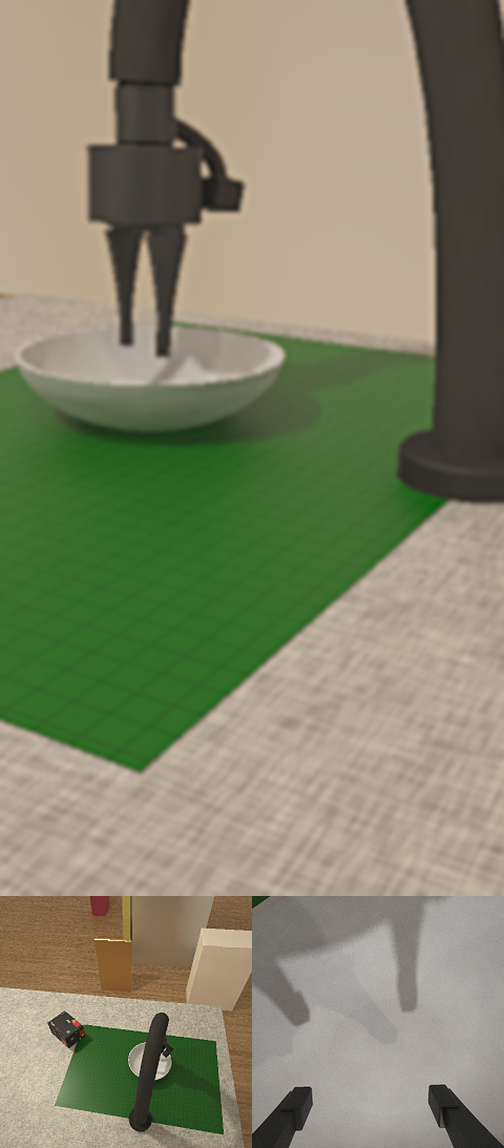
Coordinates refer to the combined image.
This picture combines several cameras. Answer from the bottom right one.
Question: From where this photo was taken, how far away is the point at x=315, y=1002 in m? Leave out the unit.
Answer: 0.13

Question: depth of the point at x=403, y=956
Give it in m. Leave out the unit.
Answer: 0.13

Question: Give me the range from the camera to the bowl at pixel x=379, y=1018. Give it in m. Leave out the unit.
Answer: 0.14

